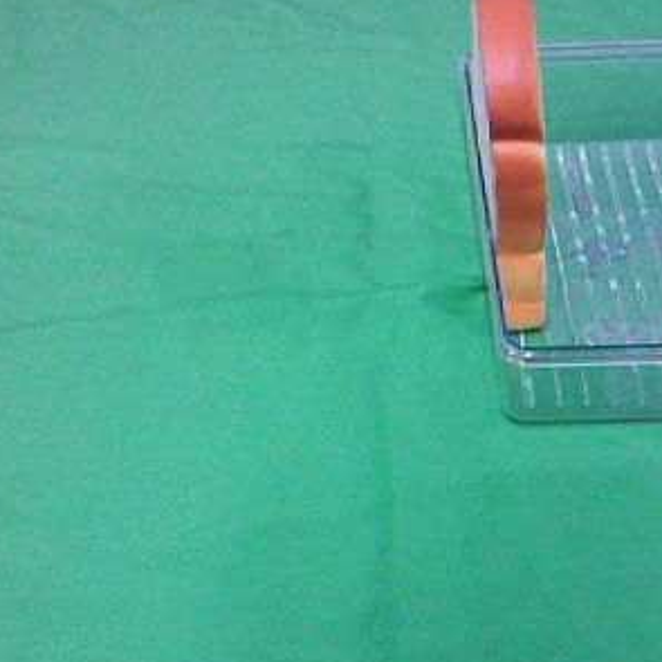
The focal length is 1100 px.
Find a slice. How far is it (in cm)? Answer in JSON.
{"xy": [506, 28], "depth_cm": 39.8}
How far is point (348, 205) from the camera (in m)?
0.531
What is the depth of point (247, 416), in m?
0.451
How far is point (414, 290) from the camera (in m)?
0.492
